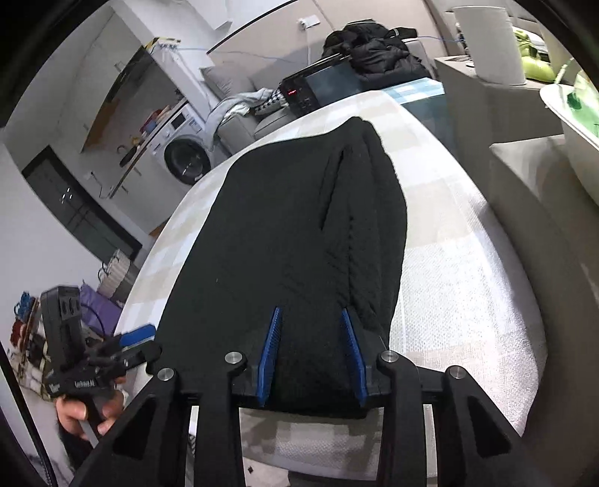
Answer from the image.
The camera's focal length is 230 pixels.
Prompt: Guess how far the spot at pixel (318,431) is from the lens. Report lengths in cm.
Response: The camera sees the spot at pixel (318,431) at a depth of 12.0 centimeters.

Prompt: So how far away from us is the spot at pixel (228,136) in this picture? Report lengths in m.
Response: The depth of the spot at pixel (228,136) is 1.391 meters.

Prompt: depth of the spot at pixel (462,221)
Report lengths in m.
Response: The spot at pixel (462,221) has a depth from the camera of 0.158 meters.

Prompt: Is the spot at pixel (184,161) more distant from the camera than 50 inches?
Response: Yes.

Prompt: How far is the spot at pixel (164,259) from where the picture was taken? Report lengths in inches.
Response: In this image, the depth of the spot at pixel (164,259) is roughly 17.2 inches.

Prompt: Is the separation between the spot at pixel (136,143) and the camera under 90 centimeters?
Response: No.

